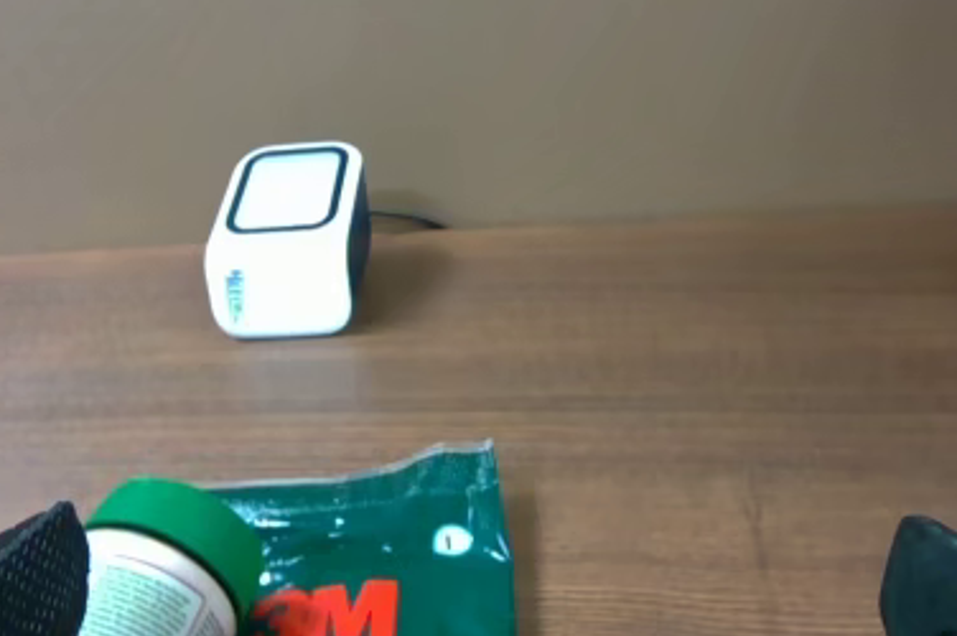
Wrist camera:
### If a vertical line through the gripper splits the frame and I delete the piece holding the jar, is it the right or left piece that gets deleted?
left

### Which side of the image centre has room free of the jar, left or right?
right

### If the green ribbed plastic lid were knocked straight sideways toward the closer of the photo's left and right edges, which edge would it head for, right or left?
left

### Of the two upright gridlines in a rule-of-thirds overlay, which one, right or left, is closer to the green ribbed plastic lid?
left

